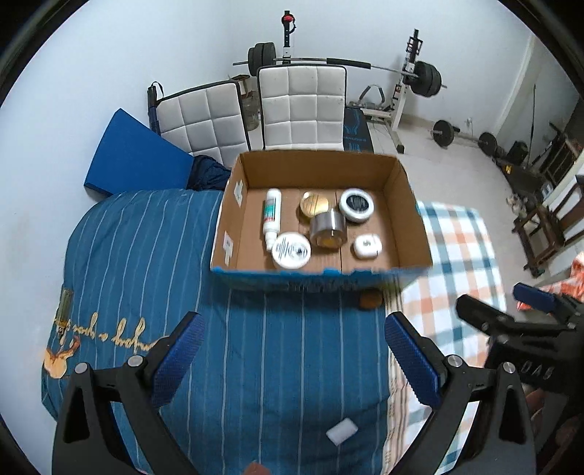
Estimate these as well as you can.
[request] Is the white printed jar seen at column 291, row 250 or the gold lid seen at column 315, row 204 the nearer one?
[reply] The white printed jar is nearer the lens.
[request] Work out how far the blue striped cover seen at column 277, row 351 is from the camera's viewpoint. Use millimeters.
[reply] Roughly 355 mm from the viewpoint.
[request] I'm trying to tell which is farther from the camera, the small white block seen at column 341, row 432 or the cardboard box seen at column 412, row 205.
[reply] The cardboard box is further away.
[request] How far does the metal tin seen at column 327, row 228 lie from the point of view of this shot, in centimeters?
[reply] 38.2 cm.
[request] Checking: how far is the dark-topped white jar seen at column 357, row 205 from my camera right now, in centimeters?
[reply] That's 44.2 cm.
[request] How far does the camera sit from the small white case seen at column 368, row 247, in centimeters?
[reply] I'd say 40.7 cm.
